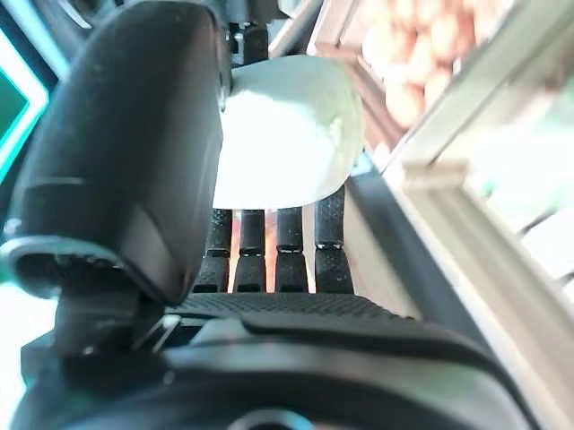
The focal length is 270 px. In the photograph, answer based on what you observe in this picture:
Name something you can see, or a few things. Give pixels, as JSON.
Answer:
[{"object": "white stalk", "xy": [288, 134]}]

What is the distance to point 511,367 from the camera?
10.47 inches
